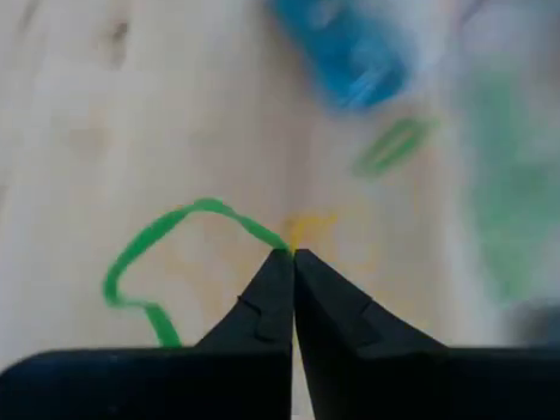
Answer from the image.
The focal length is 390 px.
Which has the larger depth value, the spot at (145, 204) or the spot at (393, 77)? the spot at (393, 77)
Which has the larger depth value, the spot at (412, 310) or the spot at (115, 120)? the spot at (412, 310)
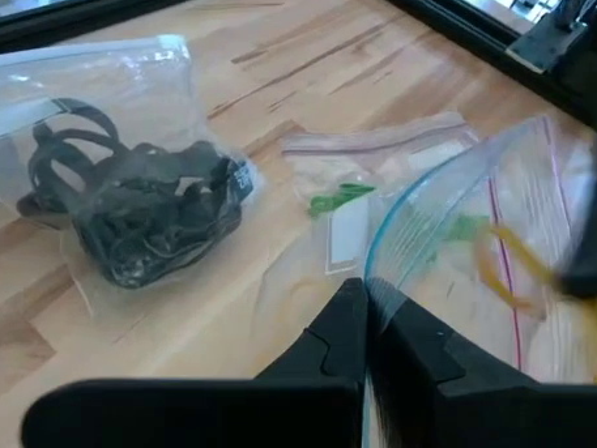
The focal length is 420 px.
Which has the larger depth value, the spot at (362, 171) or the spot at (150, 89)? the spot at (362, 171)
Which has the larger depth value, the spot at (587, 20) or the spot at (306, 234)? the spot at (587, 20)
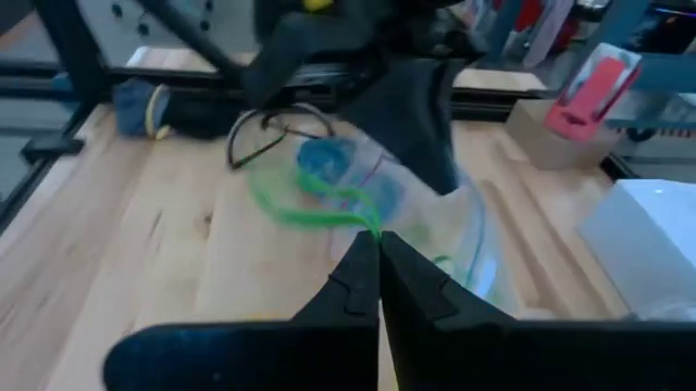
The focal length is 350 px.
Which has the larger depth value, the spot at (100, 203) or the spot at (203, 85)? the spot at (203, 85)
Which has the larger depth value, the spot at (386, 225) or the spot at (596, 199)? the spot at (596, 199)
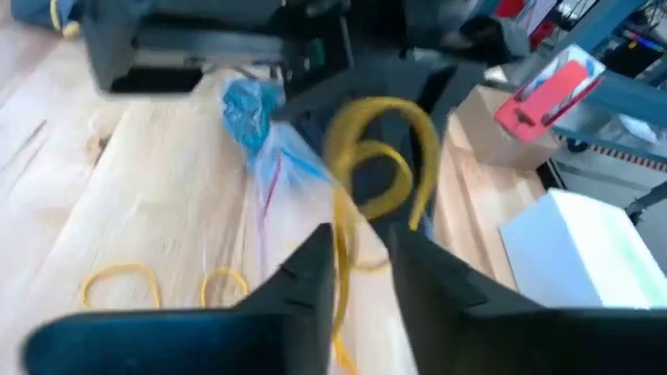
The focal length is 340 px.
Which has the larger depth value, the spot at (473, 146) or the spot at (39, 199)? the spot at (473, 146)
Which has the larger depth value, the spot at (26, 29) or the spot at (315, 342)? the spot at (26, 29)
